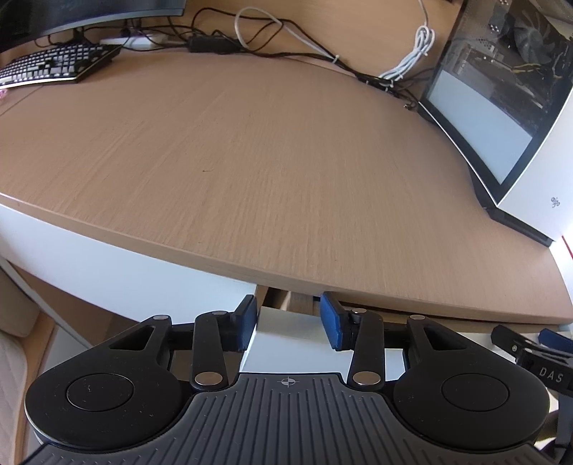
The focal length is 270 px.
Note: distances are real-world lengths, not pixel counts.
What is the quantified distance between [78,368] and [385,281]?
163 mm

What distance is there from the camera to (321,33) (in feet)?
1.481

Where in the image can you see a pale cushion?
(11, 364)

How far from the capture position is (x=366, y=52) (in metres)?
0.469

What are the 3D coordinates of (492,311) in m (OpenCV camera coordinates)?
(0.169, 0.062, 0.167)

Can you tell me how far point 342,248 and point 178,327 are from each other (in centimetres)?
11.3

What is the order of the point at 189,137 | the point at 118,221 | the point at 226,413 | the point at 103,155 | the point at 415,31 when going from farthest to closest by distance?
the point at 415,31 > the point at 189,137 > the point at 103,155 > the point at 118,221 > the point at 226,413

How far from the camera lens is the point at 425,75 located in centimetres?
46.5

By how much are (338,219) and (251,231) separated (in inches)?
2.46

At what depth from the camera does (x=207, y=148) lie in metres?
0.205

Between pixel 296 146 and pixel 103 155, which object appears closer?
pixel 103 155

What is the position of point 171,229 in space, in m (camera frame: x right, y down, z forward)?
(-0.069, -0.004, 0.148)

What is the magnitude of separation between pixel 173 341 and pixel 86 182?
5.91 inches

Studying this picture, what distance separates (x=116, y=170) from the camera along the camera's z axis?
0.167 metres

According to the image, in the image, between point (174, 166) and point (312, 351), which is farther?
point (174, 166)

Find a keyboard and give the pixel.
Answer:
[53, 64]

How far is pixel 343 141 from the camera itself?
0.890 feet

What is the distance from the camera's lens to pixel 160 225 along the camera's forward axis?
0.487ft

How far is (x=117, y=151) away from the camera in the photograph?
182 millimetres
